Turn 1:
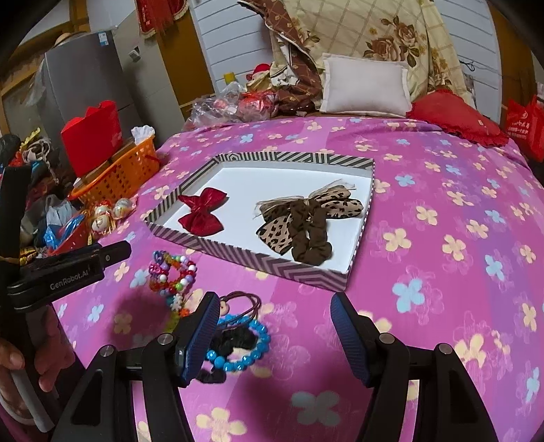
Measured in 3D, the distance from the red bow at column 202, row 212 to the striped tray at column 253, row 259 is 5.7in.
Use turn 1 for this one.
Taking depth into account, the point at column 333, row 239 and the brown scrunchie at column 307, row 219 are 1.6in apart.
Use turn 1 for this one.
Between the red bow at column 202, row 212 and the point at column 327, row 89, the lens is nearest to the red bow at column 202, row 212.
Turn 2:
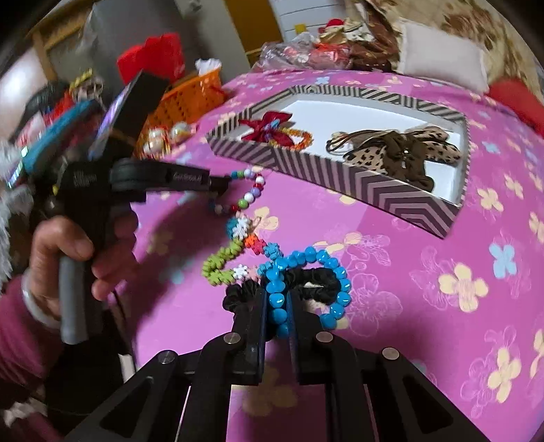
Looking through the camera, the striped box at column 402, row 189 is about 5.2in away.
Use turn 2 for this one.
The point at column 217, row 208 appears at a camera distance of 8.5in.
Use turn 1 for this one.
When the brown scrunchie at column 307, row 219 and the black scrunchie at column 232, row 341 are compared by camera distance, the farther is the brown scrunchie.
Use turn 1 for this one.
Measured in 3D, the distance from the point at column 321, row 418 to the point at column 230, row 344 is 4.1in.
